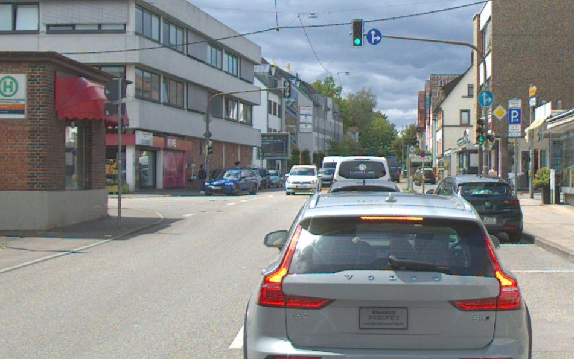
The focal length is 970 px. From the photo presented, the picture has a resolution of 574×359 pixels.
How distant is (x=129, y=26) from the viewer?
59.0 m

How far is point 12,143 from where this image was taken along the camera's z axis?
25.0 meters

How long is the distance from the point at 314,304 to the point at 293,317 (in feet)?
0.47

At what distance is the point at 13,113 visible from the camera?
21.2 metres

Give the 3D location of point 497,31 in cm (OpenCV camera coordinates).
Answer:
(1145, -770, 5234)

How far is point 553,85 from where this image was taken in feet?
170

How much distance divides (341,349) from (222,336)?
181 inches

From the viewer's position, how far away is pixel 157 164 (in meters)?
64.1

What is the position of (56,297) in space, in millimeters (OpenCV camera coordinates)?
(-3071, 1504, 13509)

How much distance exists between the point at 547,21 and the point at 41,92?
34387 millimetres

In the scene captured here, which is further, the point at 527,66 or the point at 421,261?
the point at 527,66

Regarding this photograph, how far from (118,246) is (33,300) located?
872 cm

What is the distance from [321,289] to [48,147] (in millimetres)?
20269

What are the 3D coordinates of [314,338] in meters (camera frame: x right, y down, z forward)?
(0.16, 0.87, 5.63)

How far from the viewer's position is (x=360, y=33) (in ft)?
118

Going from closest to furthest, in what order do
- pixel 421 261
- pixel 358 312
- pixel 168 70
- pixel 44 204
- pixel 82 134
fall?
pixel 358 312
pixel 421 261
pixel 44 204
pixel 82 134
pixel 168 70

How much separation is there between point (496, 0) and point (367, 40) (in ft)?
61.6

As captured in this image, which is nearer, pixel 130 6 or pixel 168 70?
pixel 130 6

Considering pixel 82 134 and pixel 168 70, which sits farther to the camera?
pixel 168 70

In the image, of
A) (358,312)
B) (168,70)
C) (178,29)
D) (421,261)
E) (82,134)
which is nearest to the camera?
(358,312)

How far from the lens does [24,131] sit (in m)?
25.0

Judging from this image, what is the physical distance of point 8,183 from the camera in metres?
25.0

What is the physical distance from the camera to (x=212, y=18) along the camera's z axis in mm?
73631
